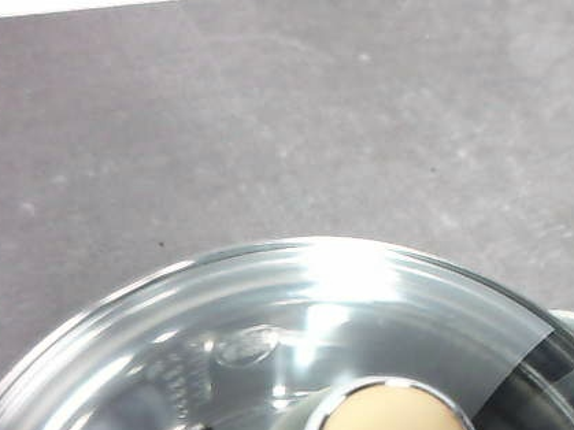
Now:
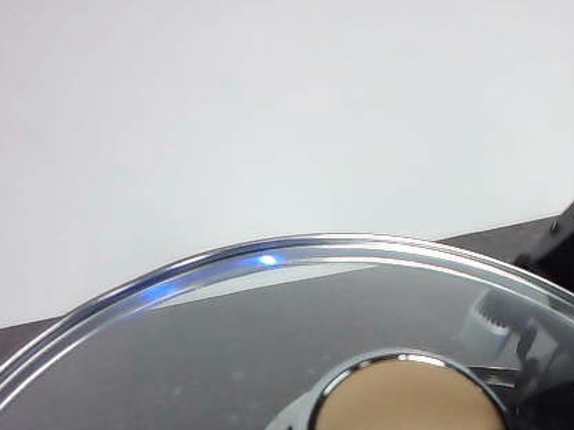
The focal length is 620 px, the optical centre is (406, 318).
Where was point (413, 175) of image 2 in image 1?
out of view
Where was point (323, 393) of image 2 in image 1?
moved
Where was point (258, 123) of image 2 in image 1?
out of view
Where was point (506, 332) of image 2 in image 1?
out of view
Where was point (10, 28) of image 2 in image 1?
out of view
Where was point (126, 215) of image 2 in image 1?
out of view
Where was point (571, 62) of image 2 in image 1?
out of view
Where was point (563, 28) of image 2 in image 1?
out of view
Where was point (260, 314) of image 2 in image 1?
out of view
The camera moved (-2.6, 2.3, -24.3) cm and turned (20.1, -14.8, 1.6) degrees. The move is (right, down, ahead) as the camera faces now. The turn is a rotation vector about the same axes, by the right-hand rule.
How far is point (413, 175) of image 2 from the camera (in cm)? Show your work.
In image 1: out of view, so can't triangulate
Depth ≈ 88.1 cm
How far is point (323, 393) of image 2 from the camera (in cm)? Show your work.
In image 1: it moved, so can't triangulate
Depth ≈ 12.1 cm
